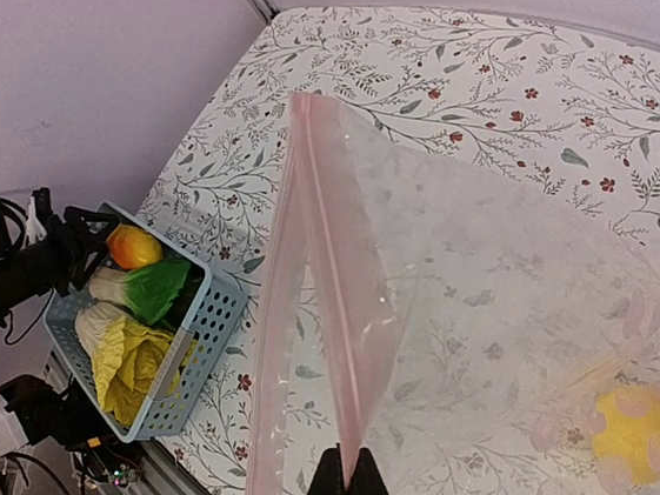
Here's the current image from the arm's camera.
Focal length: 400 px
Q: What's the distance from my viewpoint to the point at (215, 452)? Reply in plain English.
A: Approximately 0.387 metres.
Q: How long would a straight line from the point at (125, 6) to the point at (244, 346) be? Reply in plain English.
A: Roughly 0.555 metres in a straight line.
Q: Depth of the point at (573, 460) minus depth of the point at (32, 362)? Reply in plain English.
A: Around -0.310 metres, I think.
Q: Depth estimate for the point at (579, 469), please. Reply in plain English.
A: It's roughly 0.247 metres from the lens.
